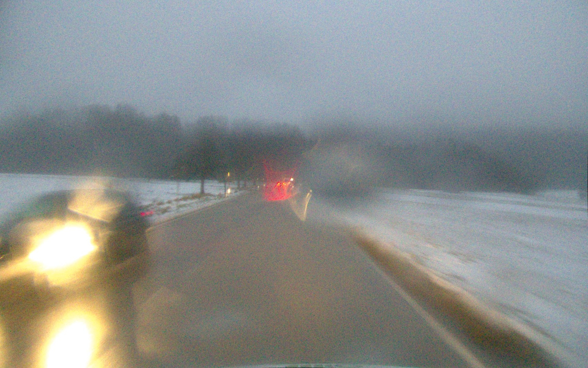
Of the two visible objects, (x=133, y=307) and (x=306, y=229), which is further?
(x=306, y=229)

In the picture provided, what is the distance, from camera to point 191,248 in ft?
37.6

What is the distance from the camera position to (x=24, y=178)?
7.68 meters

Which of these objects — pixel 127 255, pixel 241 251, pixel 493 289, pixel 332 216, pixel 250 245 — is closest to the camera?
pixel 493 289

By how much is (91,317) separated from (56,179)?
290 cm

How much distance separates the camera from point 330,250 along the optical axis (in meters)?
11.3

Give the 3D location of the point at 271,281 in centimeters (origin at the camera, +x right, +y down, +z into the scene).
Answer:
(-43, 150, 778)

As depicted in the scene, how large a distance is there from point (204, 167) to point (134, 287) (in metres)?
47.5

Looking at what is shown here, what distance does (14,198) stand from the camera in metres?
7.65

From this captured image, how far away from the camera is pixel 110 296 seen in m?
6.77

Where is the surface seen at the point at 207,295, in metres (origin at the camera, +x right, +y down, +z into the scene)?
(-1.25, 1.49, 6.76)

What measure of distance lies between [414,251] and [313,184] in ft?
120

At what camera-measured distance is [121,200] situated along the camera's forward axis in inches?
393

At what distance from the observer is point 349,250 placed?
36.2ft

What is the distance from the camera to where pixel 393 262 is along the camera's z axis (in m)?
9.83

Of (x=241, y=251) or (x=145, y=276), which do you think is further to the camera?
(x=241, y=251)

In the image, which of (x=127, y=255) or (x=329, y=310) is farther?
(x=127, y=255)

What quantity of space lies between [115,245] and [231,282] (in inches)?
81.9

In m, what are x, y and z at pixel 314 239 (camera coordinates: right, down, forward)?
(0.42, 1.51, 13.47)

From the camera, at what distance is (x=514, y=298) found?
24.7 feet

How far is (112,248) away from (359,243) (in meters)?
6.58

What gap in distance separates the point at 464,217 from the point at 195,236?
90.0 ft

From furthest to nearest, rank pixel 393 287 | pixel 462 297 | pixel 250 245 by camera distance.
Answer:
pixel 250 245 → pixel 393 287 → pixel 462 297
